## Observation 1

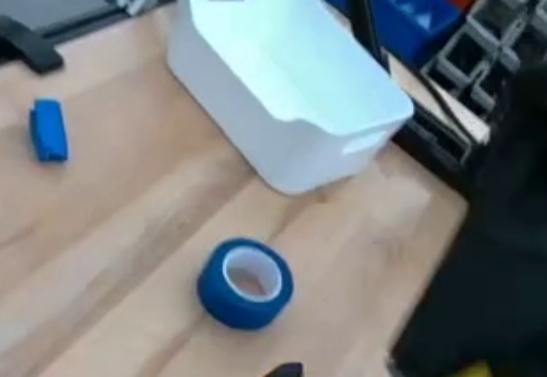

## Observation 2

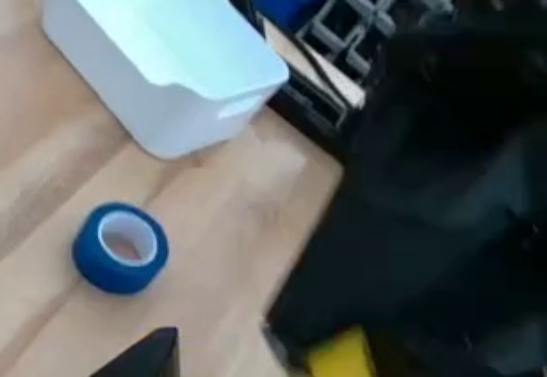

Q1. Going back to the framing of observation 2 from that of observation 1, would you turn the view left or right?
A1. right

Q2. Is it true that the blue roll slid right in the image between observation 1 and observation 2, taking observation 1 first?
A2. no

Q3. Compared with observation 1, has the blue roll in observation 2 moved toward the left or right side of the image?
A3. left

